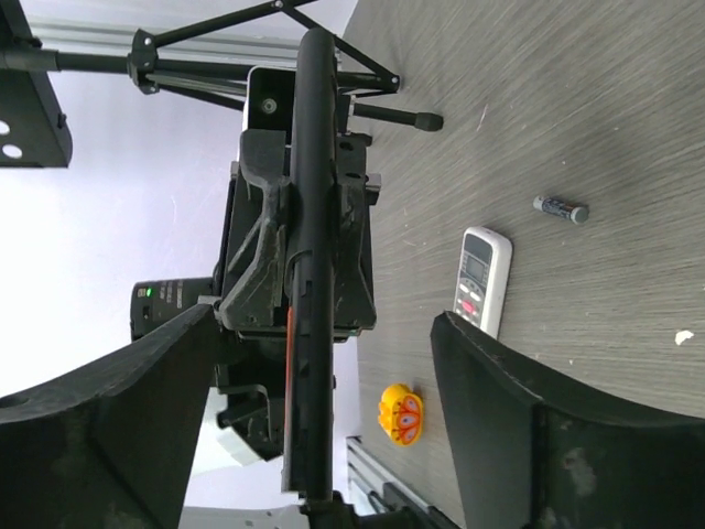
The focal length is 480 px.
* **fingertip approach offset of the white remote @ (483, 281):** 6.1 inches
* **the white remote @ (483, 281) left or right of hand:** right
